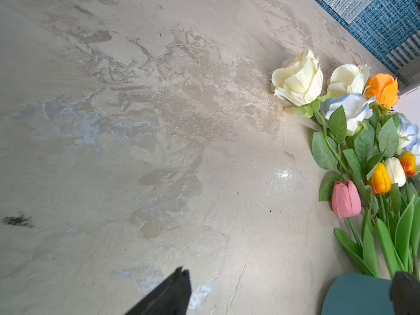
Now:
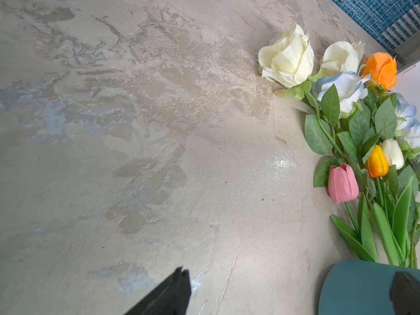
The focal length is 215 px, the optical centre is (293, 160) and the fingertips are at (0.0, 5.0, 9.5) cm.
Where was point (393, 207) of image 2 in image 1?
[395, 223]
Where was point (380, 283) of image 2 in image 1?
[381, 294]
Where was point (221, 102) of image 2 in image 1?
[236, 117]
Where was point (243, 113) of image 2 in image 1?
[255, 129]
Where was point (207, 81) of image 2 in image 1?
[224, 98]
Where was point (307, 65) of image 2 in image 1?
[317, 87]
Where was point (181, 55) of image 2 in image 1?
[201, 74]
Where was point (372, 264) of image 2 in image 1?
[373, 278]
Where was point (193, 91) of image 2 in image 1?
[211, 107]
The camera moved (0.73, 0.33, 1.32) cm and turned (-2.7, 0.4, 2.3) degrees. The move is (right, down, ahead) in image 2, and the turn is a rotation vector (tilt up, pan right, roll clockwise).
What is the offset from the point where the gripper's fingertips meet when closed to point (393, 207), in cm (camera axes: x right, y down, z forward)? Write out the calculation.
Match in image 1: (395, 223)
Lens distortion: small
With the camera's turn undone = (395, 223) rotated by (2.7, -0.4, -2.3) degrees = (394, 208)
Disparity in x = 394 - 393 = 1 px, too small to triangulate
Estimated depth: about 30.7 cm
Right of the camera: about 14.3 cm
Down from the camera: about 6.2 cm
Offset = (right, down, depth) - fingertips = (14.3, 6.2, 30.7) - (0.0, 5.0, 9.5) = (14.3, 1.2, 21.2) cm
Between the fingers? no
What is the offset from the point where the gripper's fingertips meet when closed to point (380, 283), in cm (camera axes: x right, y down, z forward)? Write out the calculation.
Match in image 1: (381, 294)
Lens distortion: small
With the camera's turn undone = (381, 294) rotated by (2.7, -0.4, -2.3) degrees = (382, 277)
Disparity in y = 277 - 283 = -6 px, too small to triangulate
Estimated depth: about 19.1 cm
Right of the camera: about 7.8 cm
Down from the camera: about 10.3 cm
Offset = (right, down, depth) - fingertips = (7.8, 10.3, 19.1) - (0.0, 5.0, 9.5) = (7.8, 5.3, 9.6) cm
Between the fingers? no
